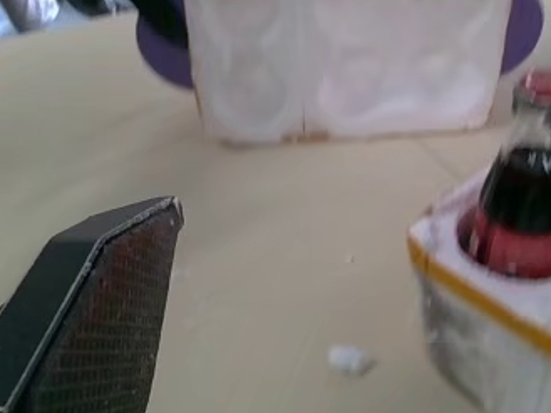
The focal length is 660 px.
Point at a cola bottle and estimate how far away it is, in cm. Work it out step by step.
Pixel: (521, 236)
Opposite edges: (523, 77), (523, 276)
Apparent size = 276 - 77 = 199 px
Physical size ≈ 9.5 cm
Distance = focal length · physical size / apparent size = 660 · 9.5 / 199 = 31.5 cm
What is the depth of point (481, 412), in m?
0.362
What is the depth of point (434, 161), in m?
0.562
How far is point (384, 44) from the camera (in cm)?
53.9
